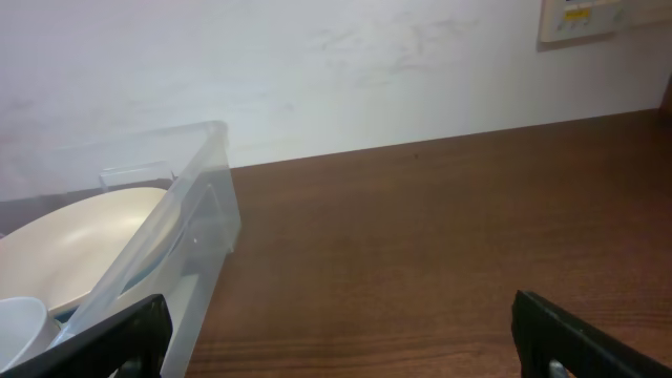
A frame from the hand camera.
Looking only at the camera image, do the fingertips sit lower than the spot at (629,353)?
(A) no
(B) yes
A

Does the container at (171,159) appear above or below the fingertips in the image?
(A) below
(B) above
B

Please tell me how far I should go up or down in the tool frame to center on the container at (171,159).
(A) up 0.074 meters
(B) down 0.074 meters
B

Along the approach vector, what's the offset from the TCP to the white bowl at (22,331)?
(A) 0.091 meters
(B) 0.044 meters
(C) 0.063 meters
C

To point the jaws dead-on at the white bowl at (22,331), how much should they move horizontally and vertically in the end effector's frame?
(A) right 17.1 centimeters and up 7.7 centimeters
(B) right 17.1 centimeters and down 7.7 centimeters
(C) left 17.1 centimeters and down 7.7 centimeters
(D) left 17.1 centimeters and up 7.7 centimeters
C

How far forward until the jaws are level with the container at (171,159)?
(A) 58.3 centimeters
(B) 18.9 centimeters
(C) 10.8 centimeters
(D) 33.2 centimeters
D

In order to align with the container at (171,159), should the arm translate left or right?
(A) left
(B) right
A

